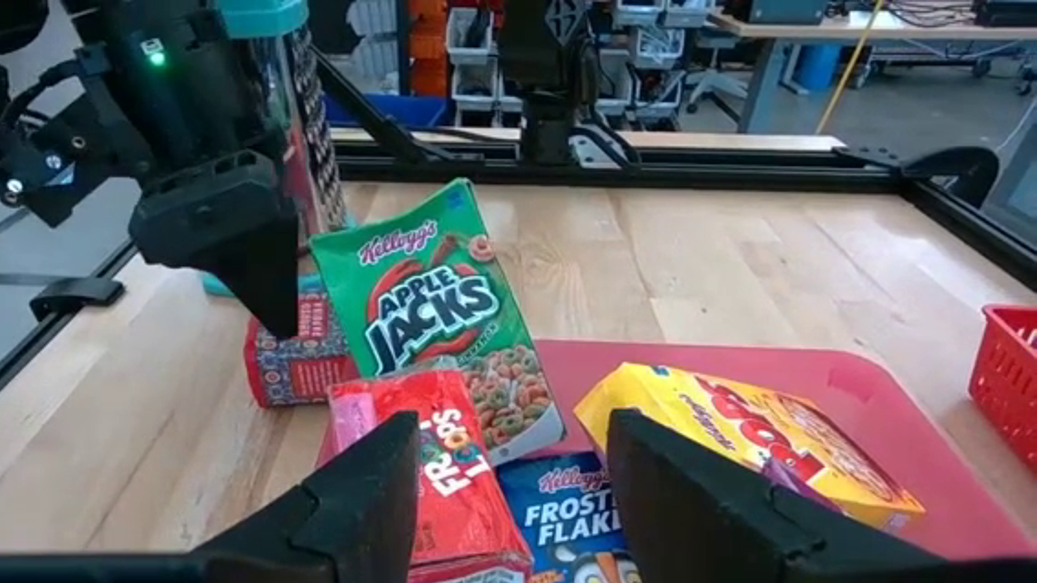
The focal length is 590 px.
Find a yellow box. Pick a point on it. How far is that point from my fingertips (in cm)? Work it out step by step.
Where the fingertips would meet: pixel (512, 433), depth ≈ 10.9 cm
Yellow box: pixel (745, 430), depth ≈ 23.1 cm
Forward = object depth − fingertip depth = 23.1 − 10.9 = 12.2 cm
Right of the fingertips ≈ 10.3 cm
Down from the fingertips ≈ 2.0 cm
Total distance = √(forward² + right² + down²) = √(12.2² + 10.3² + 2.0²) = 16.1 cm
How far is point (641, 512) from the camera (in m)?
0.091
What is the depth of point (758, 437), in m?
0.229
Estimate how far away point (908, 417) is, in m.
0.254
